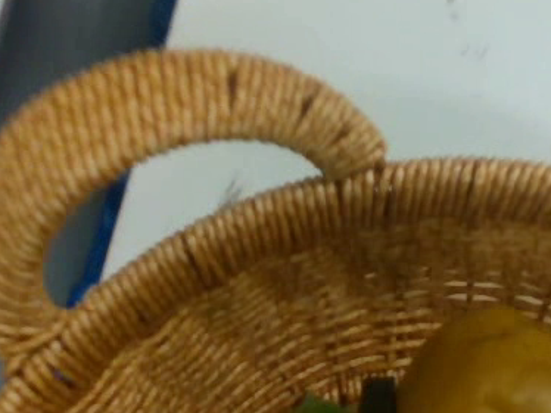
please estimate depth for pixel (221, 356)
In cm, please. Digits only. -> 26.0
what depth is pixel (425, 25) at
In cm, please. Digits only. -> 33.2
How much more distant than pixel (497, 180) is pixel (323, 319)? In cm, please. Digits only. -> 4.8
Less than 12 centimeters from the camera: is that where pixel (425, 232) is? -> no
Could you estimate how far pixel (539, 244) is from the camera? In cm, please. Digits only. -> 22.6
